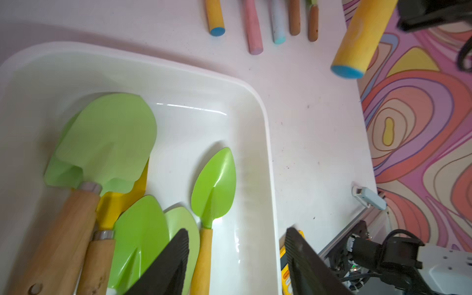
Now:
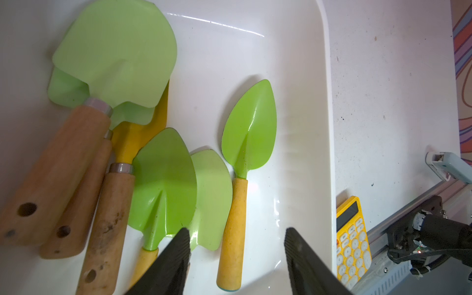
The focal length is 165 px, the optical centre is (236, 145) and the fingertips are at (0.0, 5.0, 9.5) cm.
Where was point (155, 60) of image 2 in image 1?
[139, 142]
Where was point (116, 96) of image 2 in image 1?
[106, 175]
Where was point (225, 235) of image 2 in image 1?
[193, 282]
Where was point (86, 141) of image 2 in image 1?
[82, 221]
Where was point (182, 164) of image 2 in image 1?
[156, 223]
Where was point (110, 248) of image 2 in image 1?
out of view
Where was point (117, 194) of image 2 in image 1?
[101, 260]
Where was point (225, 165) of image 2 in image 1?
[193, 218]
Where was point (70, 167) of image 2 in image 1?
[68, 246]
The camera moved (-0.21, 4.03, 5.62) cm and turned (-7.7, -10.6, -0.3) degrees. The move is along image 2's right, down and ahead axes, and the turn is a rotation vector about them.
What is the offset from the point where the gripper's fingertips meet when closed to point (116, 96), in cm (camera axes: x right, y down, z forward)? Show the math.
Same point in image 1: (106, 175)
Lens distortion: small, but non-square pixels can throw off triangulation
Depth by eye ≈ 13.1 cm
Right of the camera ≈ -9.6 cm
Down from the camera ≈ -3.6 cm
Offset = (right, down, depth) - fingertips = (-9.6, -3.6, 13.1) - (0.0, 5.0, 9.5) = (-9.6, -8.6, 3.6) cm
Would the fingertips close on that exact spot? no
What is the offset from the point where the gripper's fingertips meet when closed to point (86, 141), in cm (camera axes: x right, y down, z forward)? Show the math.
Same point in image 1: (82, 221)
Lens distortion: small
Corrected for the turn = (82, 221) rotated by (7.7, 10.6, 0.3) degrees = (136, 187)
Shift in x = 136 - 86 = 50 px
Pixels from centre = 136 - 236 = -100 px
Depth = (focal length × move right - pixels from centre × move ahead) / shift = (165 × (-0.21) - (-100) × 5.62) / 50 = (-34.65 - (-562)) / 50 = 527.35 / 50 = 10.5 cm
Right of the camera = (x - centre x) × depth / focal length = (86 - 236) × 10.5 / 165 = -9.5 cm
Down from the camera = (y - centre y) × depth / focal length = (141 - 145) × 10.5 / 165 = -0.3 cm
Offset = (right, down, depth) - fingertips = (-9.5, -0.3, 10.5) - (0.0, 5.0, 9.5) = (-9.5, -5.3, 1.0) cm
Would the fingertips close on that exact spot? no
